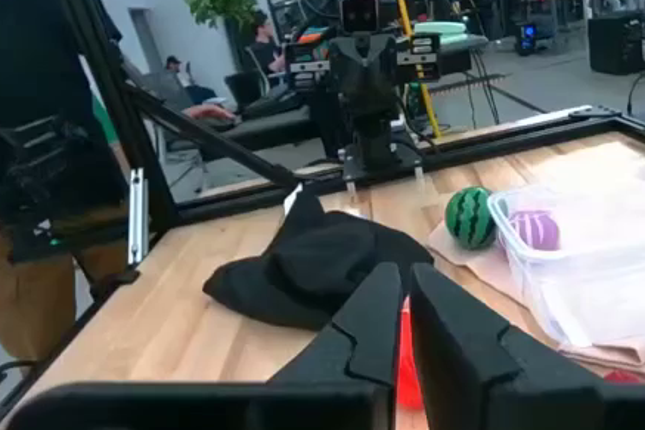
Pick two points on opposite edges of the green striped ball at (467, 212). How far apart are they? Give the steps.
Physical span ≈ 5.8 cm
Endpoints: (464, 190), (474, 248)
Span in the image = √((474 - 464)² + (248 - 190)²) = 59 px
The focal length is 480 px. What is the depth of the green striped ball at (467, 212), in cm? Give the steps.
Distance from the camera = focal length × physical span / span in the image = 480 × 5.8 / 59 = 47.2 cm
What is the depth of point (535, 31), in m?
4.709
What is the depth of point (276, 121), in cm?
113.3
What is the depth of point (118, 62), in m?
0.676
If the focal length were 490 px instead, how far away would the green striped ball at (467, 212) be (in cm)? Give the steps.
Distance from the camera = focal length × physical span / span in the image = 490 × 5.8 / 59 = 48.2 cm
